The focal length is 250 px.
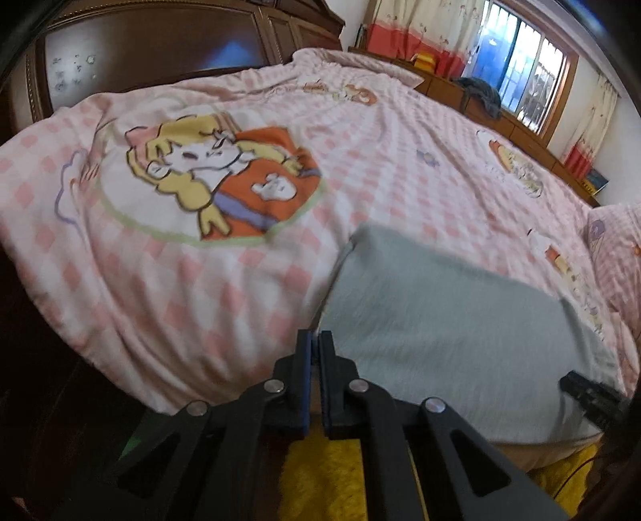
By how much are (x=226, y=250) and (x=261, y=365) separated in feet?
0.27

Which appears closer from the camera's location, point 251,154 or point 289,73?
point 251,154

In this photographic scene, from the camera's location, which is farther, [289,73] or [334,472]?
[289,73]

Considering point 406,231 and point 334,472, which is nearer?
point 334,472

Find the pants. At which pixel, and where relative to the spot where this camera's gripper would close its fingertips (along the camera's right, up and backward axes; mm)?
(440, 320), offset (92, 2, -24)

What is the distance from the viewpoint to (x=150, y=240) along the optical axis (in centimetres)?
15.7

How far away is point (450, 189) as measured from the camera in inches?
13.37

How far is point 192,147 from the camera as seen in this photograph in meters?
0.24

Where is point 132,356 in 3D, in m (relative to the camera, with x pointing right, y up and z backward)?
(-0.148, -0.069, -0.155)

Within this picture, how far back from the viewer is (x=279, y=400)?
0.07m

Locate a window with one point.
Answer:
(521, 75)

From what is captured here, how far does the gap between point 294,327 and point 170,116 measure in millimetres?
320

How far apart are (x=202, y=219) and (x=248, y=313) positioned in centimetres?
8.7

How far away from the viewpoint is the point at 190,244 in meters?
0.16

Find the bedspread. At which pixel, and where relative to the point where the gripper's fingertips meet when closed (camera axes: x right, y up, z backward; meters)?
(200, 281), offset (-0.074, 0.030, -0.023)

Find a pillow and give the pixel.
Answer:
(621, 260)

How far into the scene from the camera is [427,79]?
1.49 metres

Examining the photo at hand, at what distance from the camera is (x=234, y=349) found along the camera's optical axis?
14.8 cm

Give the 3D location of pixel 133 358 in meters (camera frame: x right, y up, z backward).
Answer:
(-0.147, -0.070, -0.156)

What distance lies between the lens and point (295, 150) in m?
0.28

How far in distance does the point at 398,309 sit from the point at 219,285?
0.12 m
